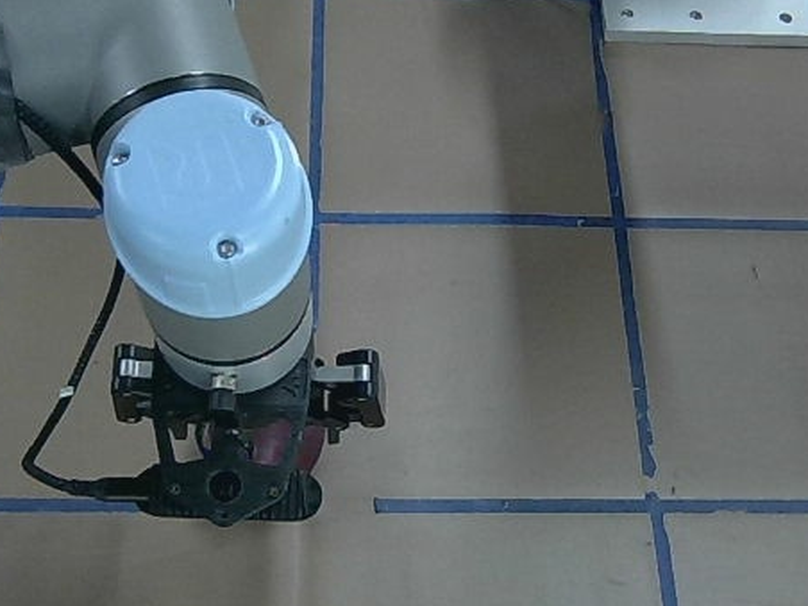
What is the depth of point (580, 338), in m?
0.935
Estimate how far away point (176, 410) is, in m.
0.586
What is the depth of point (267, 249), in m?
0.462
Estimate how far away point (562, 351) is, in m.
0.920
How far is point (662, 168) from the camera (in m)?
1.008
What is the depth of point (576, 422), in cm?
89.7
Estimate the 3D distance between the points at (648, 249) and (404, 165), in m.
0.203
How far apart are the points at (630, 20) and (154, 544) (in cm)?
60.1
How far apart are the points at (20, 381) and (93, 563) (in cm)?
15.3
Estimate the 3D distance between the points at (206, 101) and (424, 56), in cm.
60.9
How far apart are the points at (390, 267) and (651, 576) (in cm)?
29.9
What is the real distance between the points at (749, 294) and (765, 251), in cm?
4.6
